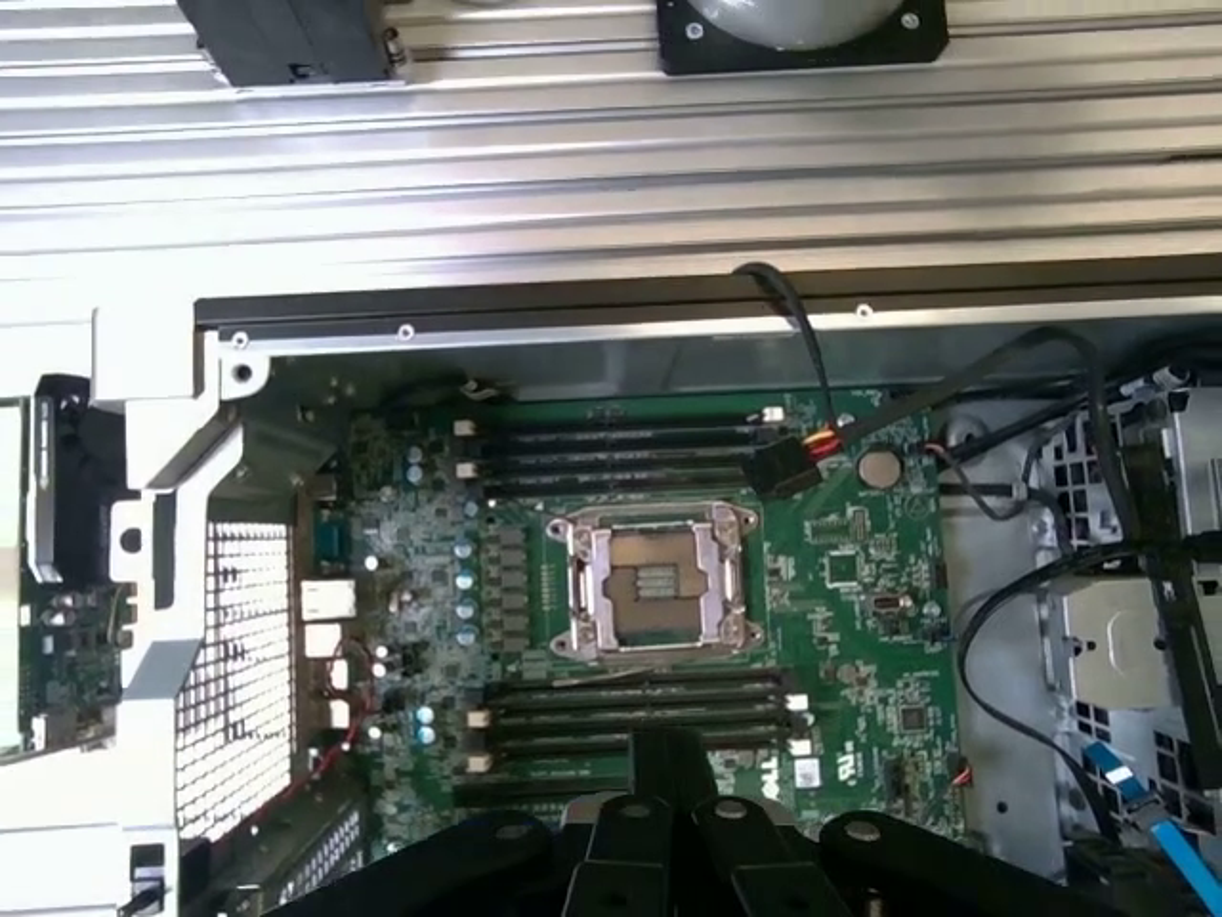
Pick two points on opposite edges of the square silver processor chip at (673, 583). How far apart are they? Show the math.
Actual size ≈ 8.3 cm
Edge pixels: (569, 587), (741, 581)
Apparent size = √((741 - 569)² + (587 - 581)²) = 172 px
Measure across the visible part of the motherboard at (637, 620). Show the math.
Actual size ≈ 28.5 cm
Edge pixels: (361, 629), (945, 610)
Apparent size = √((945 - 361)² + (629 - 610)²) = 584 px
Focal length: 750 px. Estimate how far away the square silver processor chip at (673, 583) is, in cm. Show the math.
Distance from the camera = focal length × actual size / apparent size = 750 × 8.3 / 172 = 36.2 cm
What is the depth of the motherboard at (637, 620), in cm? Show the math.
Distance from the camera = focal length × actual size / apparent size = 750 × 28.5 / 584 = 36.6 cm
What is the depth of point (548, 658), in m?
0.365
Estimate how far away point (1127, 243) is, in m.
0.399
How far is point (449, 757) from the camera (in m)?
0.361
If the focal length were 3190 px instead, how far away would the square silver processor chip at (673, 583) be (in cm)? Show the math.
Distance from the camera = focal length × actual size / apparent size = 3190 × 8.3 / 172 = 153.9 cm
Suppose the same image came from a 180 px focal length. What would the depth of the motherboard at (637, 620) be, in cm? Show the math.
Distance from the camera = focal length × actual size / apparent size = 180 × 28.5 / 584 = 8.8 cm
